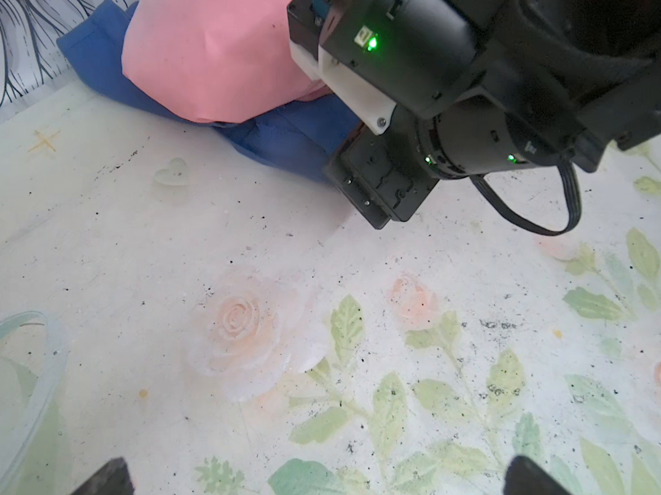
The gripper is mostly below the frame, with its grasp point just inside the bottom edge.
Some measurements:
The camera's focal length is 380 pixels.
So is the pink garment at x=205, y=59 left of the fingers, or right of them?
Left.
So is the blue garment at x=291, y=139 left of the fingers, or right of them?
Left.
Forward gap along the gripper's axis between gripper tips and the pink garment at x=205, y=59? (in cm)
29 centimeters.
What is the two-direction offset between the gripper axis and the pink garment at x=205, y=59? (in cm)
Left: 9 centimeters and up: 9 centimeters.
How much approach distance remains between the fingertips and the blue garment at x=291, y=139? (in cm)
33 centimeters.
